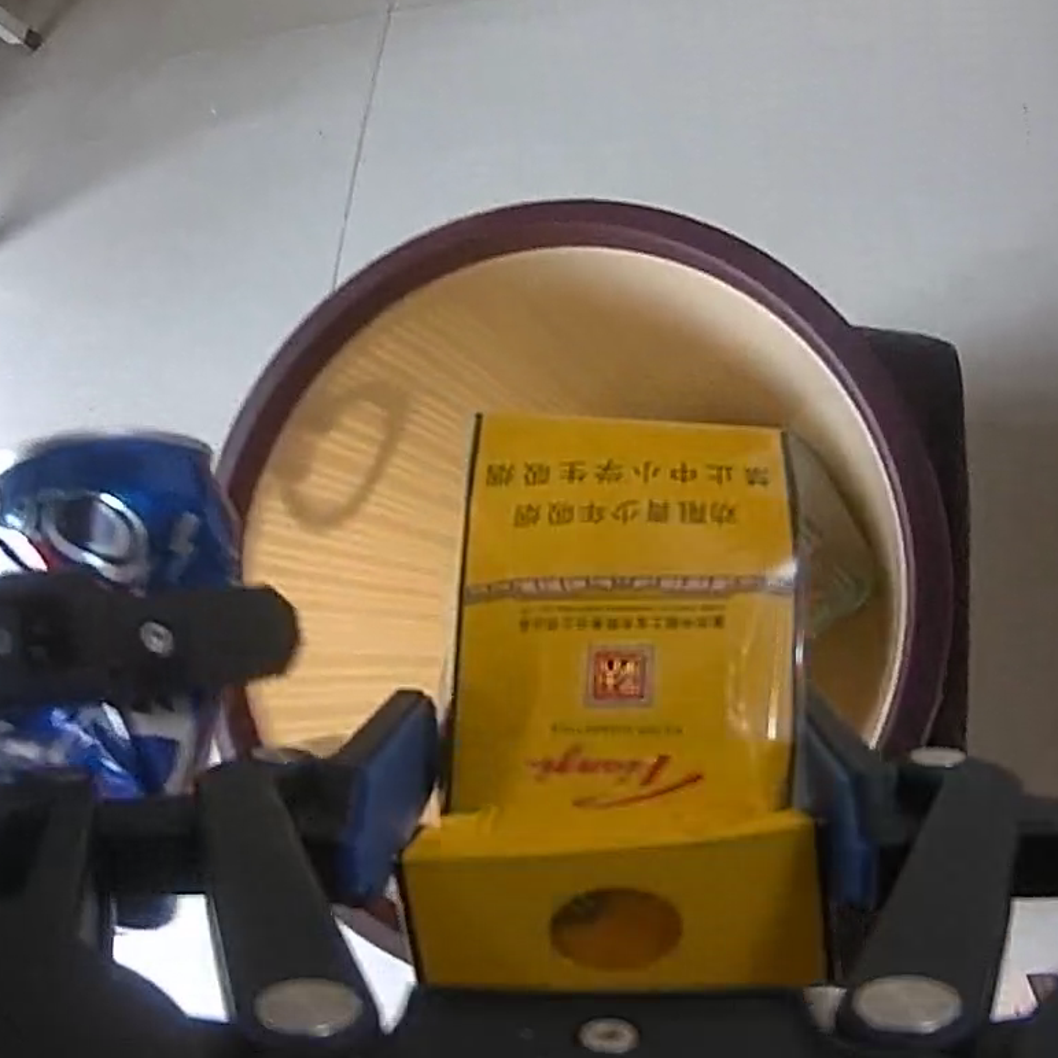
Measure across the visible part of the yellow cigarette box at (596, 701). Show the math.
Actual span ≈ 4.6 cm
Edge pixels: (450, 701), (803, 701)
Span in pixels = 803 − 450 = 353 px
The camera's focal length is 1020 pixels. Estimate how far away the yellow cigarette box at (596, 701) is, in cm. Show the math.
Distance = focal length × actual span ÷ span in pixels = 1020 × 4.6 ÷ 353 = 13.3 cm
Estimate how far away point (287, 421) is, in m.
0.342
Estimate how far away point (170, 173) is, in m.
1.025
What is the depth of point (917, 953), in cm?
6.3
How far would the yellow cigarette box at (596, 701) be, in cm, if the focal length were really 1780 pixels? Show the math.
Distance = focal length × actual span ÷ span in pixels = 1780 × 4.6 ÷ 353 = 23.2 cm
